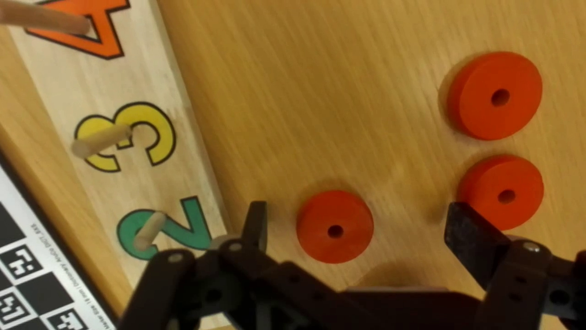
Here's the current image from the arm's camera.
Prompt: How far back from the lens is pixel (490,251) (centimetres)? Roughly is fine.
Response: approximately 13 cm

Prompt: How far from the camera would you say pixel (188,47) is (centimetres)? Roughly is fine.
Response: approximately 14 cm

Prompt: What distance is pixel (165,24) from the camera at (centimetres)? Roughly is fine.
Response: approximately 13 cm

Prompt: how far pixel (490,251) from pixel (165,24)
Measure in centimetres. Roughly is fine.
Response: approximately 15 cm

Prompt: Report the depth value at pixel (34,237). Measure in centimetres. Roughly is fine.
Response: approximately 16 cm

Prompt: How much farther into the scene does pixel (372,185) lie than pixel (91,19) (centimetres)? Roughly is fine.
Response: approximately 3 cm

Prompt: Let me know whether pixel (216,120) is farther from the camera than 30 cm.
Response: nope

